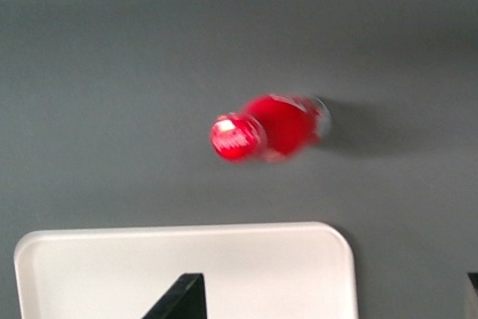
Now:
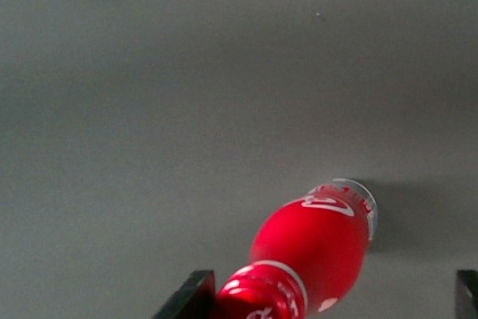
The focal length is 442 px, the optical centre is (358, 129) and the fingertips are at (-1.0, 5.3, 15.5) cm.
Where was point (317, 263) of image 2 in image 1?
[275, 128]
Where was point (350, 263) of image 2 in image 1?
[295, 136]
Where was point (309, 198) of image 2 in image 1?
[277, 95]
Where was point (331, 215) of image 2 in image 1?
[289, 107]
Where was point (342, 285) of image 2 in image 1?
[288, 146]
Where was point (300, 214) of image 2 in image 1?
[270, 101]
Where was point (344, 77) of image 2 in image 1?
[318, 22]
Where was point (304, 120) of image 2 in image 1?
[286, 49]
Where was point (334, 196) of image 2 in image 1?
[295, 98]
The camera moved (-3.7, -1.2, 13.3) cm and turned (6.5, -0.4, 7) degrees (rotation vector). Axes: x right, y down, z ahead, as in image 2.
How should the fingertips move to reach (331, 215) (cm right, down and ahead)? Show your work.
Same point in image 1: (289, 107)
Lens distortion: small
Without the rotation = (289, 107) rotated by (-6.5, 0.4, -7) degrees = (293, 165)
Disparity in y = 165 - 215 = -50 px
Pixels from centre = 165 - 129 = 36 px
Depth = (focal length * move down - pixels from centre * move ahead) / disparity = (442 * (-1.2) - 36 * 13.3) / (-50) = (-530.4 - 478.8) / (-50) = -1009.2 / (-50) = 20.2 cm
Right of the camera = (x - centre x) * depth / focal length = (331 - 358) * 20.2 / 442 = -1.2 cm
Down from the camera = (y - centre y) * depth / focal length = (215 - 129) * 20.2 / 442 = 3.9 cm
From the fingertips = (right, down, depth) - fingertips = (-1.2, 3.9, 20.2) - (-1.0, 5.3, 15.5) = (-0.2, -1.4, 4.7) cm
If I closed now, would that point be between the fingertips? no
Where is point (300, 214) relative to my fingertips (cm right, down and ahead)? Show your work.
Same point in image 1: (270, 101)
Lens distortion: small
Without the rotation = (270, 101) rotated by (-6.5, 0.4, -7) degrees = (273, 162)
Disparity in y = 162 - 214 = -52 px
Pixels from centre = 162 - 129 = 33 px
Depth = (focal length * move down - pixels from centre * move ahead) / disparity = (442 * (-1.2) - 33 * 13.3) / (-52) = (-530.4 - 438.9) / (-52) = -969.3 / (-52) = 18.6 cm
Right of the camera = (x - centre x) * depth / focal length = (300 - 358) * 18.6 / 442 = -2.4 cm
Down from the camera = (y - centre y) * depth / focal length = (214 - 129) * 18.6 / 442 = 3.6 cm
From the fingertips = (right, down, depth) - fingertips = (-2.4, 3.6, 18.6) - (-1.0, 5.3, 15.5) = (-1.4, -1.7, 3.1) cm
If I closed now, would that point be between the fingertips? no
